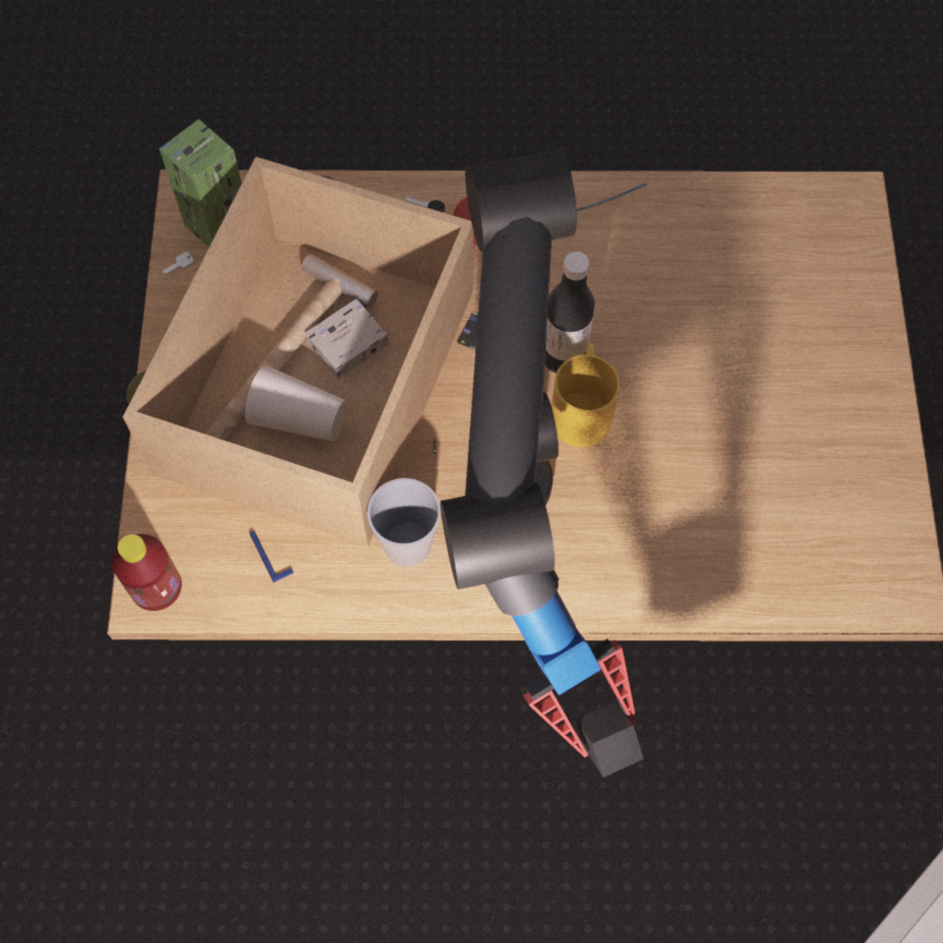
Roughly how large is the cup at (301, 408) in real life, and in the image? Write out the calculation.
Actual span ≈ 12.5 cm
Edge pixels: (249, 391), (343, 423)
Apparent span = √((343 − 249)² + (423 − 391)²) = 99 px
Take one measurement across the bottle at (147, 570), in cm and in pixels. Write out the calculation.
Actual span ≈ 6.3 cm
Edge pixels: (123, 585), (169, 557)
Apparent span = √((169 − 123)² + (585 − 557)²) = 54 px
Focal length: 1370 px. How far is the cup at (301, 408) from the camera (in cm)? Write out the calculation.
Depth = focal length × actual span / apparent span = 1370 × 12.5 / 99 = 173.0 cm
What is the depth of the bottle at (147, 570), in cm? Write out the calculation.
Depth = focal length × actual span / apparent span = 1370 × 6.3 / 54 = 159.8 cm
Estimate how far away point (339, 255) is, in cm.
190.1
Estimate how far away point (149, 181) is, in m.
2.854
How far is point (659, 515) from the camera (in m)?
1.755
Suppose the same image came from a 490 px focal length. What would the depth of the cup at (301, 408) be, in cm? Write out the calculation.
Depth = focal length × actual span / apparent span = 490 × 12.5 / 99 = 61.9 cm
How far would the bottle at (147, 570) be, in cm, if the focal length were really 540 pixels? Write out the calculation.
Depth = focal length × actual span / apparent span = 540 × 6.3 / 54 = 63.0 cm
